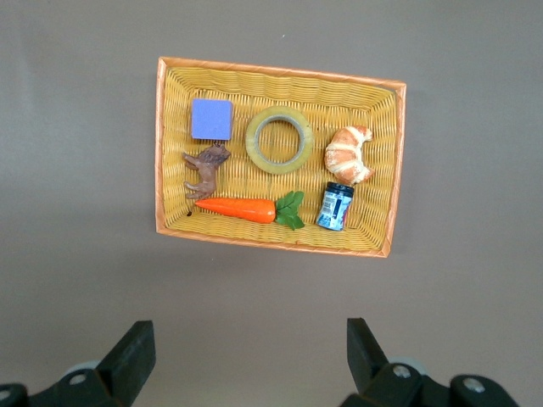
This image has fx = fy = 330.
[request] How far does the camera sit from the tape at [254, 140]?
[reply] 21.3 in
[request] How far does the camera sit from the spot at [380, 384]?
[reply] 3.9 in
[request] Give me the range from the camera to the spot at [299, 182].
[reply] 23.4 in
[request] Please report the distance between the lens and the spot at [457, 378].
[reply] 4.0 in
